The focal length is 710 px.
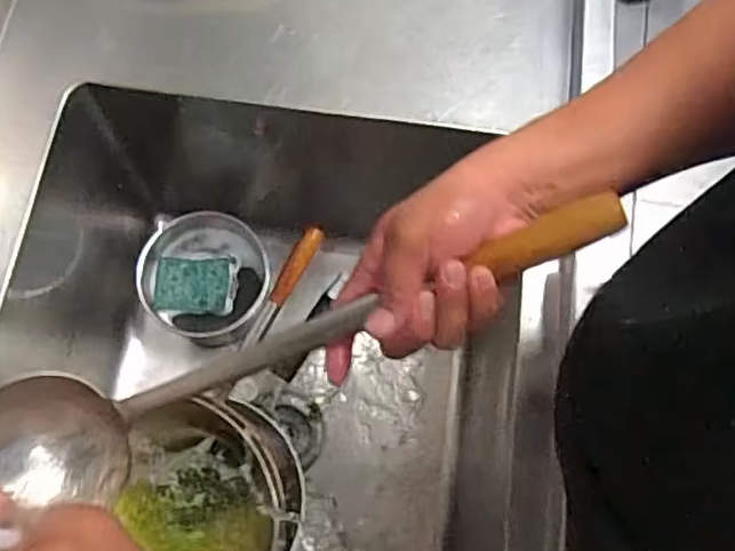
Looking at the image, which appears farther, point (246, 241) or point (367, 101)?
point (246, 241)

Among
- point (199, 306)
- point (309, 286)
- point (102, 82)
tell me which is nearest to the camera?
point (102, 82)

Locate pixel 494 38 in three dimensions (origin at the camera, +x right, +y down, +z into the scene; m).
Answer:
(0.144, -0.270, 0.806)

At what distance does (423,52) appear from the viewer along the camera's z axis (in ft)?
2.599

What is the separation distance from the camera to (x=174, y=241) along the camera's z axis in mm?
1014

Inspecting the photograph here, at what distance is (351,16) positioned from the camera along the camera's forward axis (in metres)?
0.791

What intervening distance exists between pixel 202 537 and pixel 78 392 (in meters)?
0.375

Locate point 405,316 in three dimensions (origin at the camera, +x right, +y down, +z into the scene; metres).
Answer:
(0.023, 0.025, 0.434)

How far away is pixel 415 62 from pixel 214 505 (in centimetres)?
57.9

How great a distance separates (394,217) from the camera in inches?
16.91

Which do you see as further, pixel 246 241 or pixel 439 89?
pixel 246 241

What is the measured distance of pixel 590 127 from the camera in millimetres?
455

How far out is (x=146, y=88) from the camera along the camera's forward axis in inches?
30.19

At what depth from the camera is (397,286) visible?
43.0 cm

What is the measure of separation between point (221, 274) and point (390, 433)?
32.8cm

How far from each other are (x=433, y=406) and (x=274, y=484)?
31.1 cm

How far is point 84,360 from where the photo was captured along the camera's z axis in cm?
105.7

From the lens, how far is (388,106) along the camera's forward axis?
2.502 ft

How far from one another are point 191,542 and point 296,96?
0.546 m

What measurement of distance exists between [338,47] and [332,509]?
0.601m

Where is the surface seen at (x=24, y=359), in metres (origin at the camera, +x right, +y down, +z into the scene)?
(-0.492, 0.121, 1.005)

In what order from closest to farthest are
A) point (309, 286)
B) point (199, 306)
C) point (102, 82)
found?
point (102, 82)
point (199, 306)
point (309, 286)

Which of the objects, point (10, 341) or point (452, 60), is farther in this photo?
point (10, 341)
